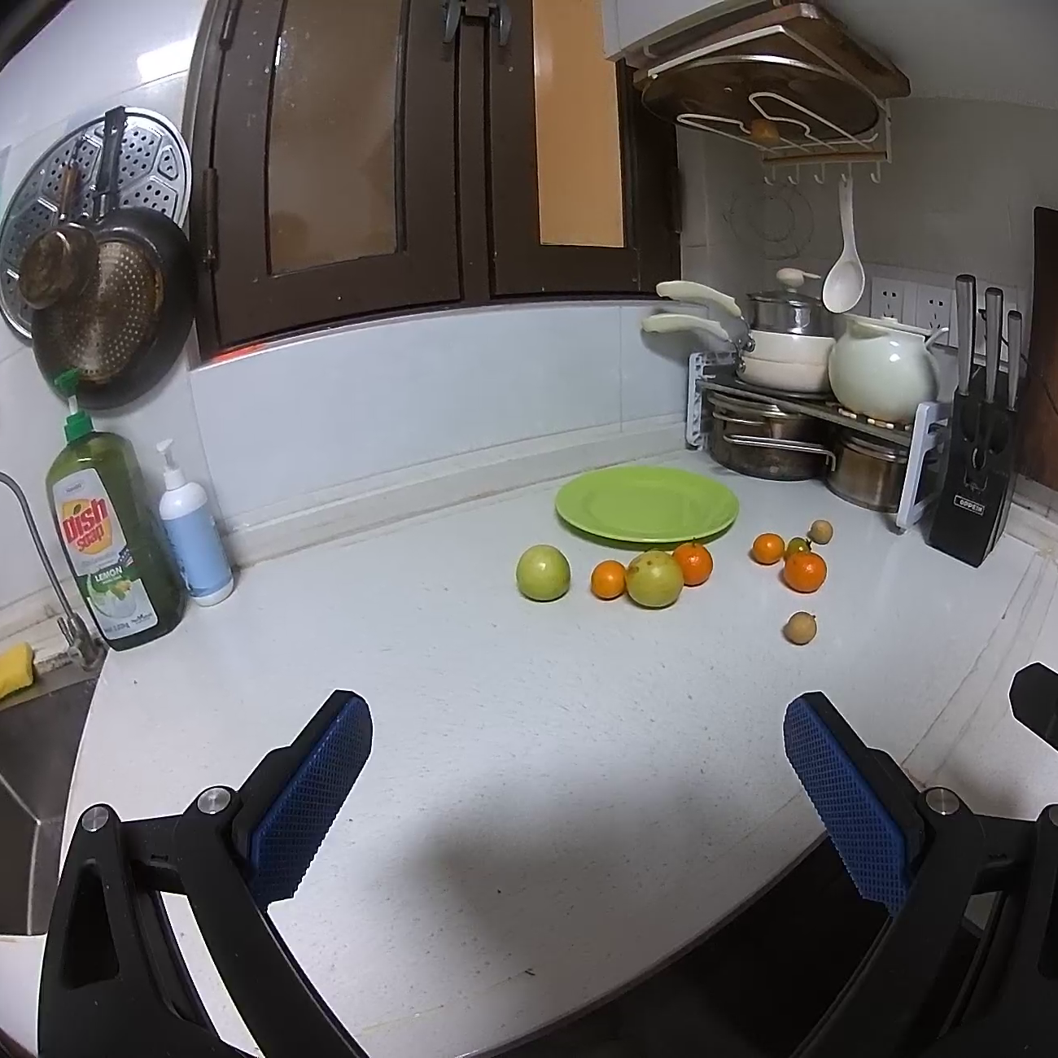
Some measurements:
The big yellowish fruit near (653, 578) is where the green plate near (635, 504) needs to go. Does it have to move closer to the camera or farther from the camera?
closer
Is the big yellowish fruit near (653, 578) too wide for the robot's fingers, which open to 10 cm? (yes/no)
no
